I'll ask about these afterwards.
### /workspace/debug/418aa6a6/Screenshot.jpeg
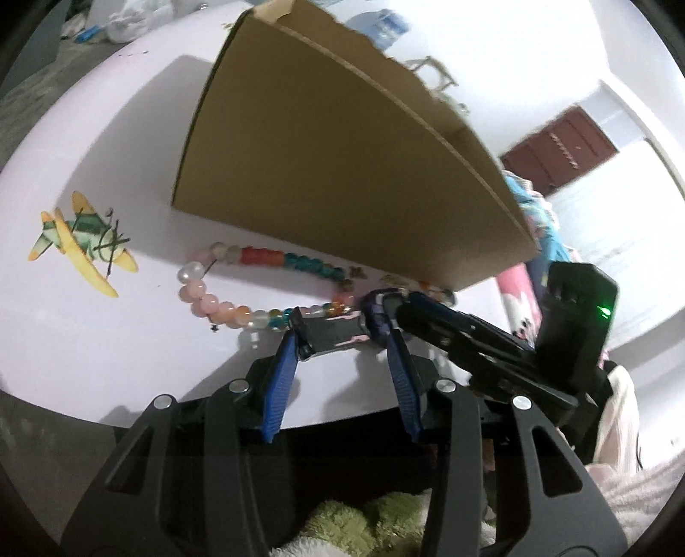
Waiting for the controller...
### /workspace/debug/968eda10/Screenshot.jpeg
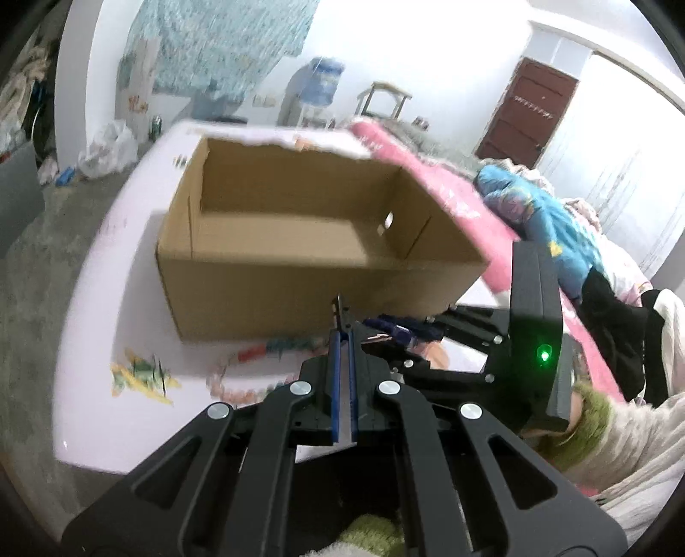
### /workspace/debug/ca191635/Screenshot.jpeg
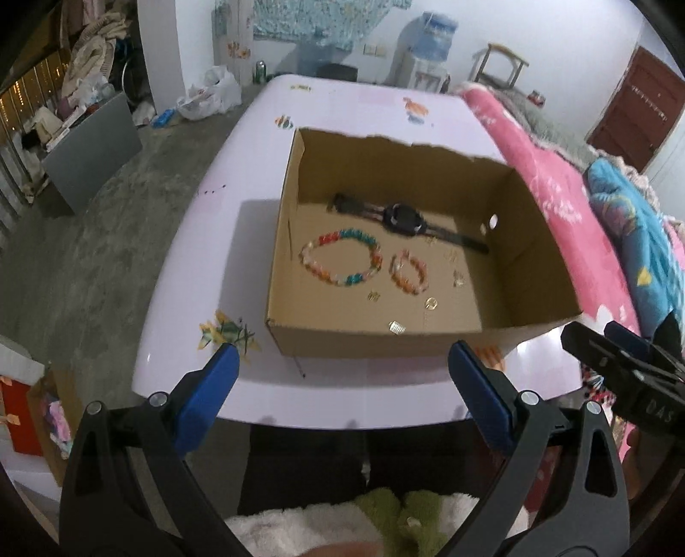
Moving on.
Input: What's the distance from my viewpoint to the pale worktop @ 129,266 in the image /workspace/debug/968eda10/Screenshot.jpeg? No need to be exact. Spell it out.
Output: Twenty-two centimetres.
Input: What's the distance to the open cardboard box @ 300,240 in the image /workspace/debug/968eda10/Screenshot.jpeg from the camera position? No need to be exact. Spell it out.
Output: Thirty-four centimetres.
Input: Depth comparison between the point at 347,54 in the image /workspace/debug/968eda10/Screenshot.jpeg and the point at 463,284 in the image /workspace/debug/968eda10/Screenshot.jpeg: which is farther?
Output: The point at 347,54 in the image /workspace/debug/968eda10/Screenshot.jpeg.
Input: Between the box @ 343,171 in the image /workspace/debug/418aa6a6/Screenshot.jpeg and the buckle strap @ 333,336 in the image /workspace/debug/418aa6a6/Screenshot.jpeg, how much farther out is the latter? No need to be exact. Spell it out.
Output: Three centimetres.
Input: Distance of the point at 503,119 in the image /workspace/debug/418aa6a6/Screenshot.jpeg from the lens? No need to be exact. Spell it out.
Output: Two hundred nine centimetres.
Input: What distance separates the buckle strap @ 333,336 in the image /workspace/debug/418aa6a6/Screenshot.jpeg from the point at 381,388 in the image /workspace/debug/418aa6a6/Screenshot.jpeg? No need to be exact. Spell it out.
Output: Five centimetres.
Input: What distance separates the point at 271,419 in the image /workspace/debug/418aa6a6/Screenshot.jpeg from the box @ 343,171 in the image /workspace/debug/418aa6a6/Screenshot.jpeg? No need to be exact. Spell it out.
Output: Eleven centimetres.
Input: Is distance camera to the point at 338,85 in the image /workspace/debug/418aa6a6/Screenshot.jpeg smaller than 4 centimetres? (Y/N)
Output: N.
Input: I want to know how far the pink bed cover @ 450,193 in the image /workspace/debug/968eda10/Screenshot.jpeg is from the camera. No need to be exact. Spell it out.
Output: Sixty-one centimetres.
